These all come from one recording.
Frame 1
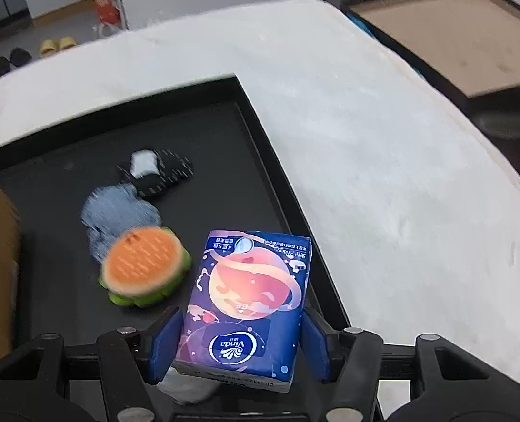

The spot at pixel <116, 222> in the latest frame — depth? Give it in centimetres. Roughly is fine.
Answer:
Maybe 25 cm.
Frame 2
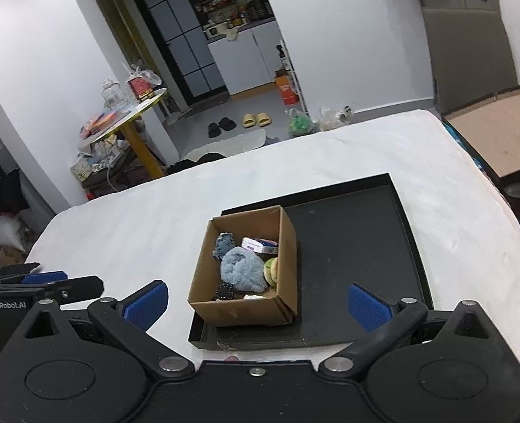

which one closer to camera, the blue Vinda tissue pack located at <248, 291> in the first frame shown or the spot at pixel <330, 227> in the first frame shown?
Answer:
The blue Vinda tissue pack located at <248, 291> in the first frame shown is nearer.
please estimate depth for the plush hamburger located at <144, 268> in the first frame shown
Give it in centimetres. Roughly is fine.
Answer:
It's 22 cm away.
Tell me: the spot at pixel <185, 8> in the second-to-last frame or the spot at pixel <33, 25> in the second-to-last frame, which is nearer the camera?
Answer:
The spot at pixel <185, 8> in the second-to-last frame is closer.
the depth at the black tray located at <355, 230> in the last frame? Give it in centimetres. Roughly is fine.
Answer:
Estimated at 53 cm.
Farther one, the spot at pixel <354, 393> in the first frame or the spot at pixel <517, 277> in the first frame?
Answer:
The spot at pixel <517, 277> in the first frame.
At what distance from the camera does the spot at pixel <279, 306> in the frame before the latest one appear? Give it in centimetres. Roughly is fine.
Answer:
Somewhere near 13 cm.
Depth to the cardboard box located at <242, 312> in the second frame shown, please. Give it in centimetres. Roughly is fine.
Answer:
41 cm.
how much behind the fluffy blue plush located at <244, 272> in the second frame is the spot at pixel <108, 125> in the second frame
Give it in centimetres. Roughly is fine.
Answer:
Just about 70 cm.
